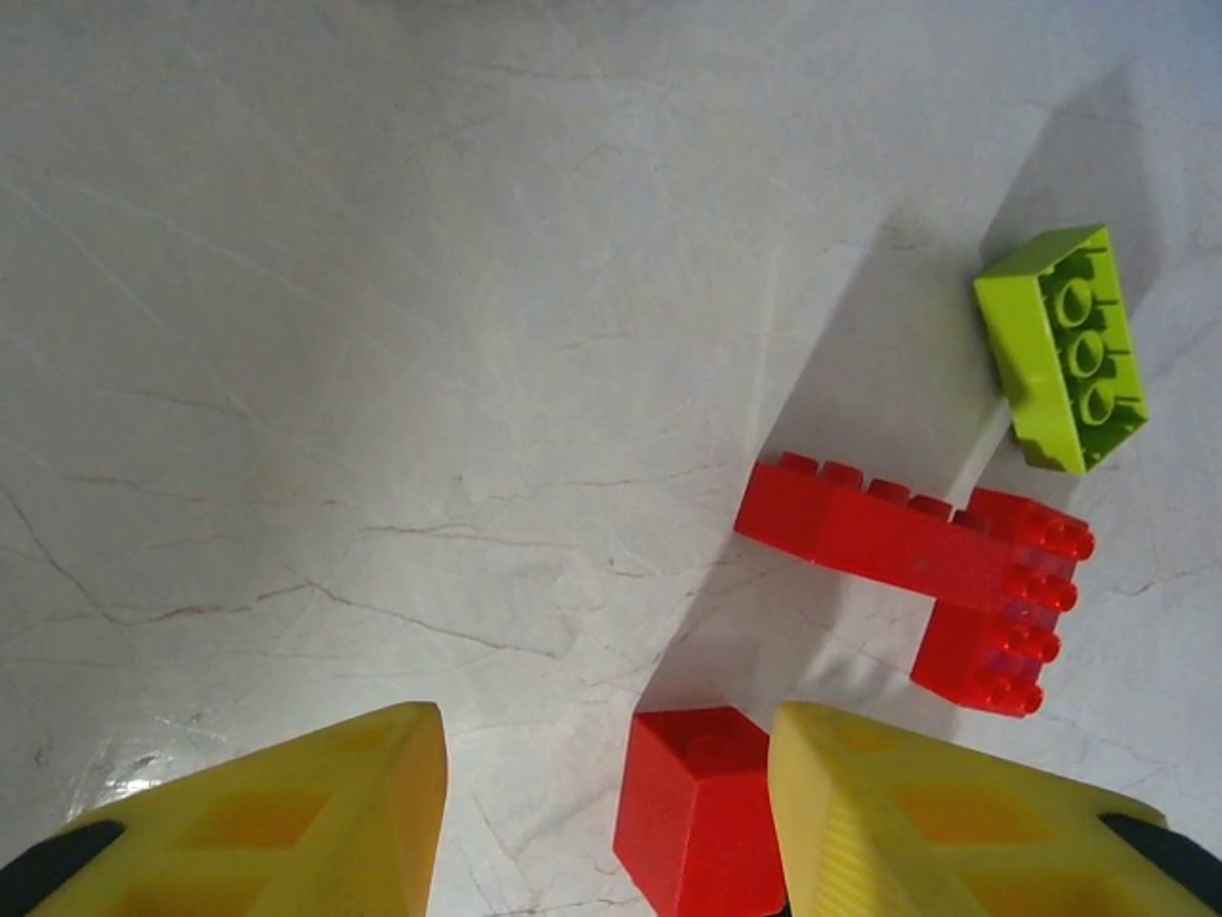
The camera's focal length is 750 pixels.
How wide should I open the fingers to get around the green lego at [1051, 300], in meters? 0.038 m
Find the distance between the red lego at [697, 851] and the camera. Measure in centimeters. 16.5 cm
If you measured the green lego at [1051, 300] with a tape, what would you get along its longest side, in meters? 0.070 m
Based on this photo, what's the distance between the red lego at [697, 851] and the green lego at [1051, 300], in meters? 0.171 m
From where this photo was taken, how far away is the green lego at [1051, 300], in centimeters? 20.5 cm
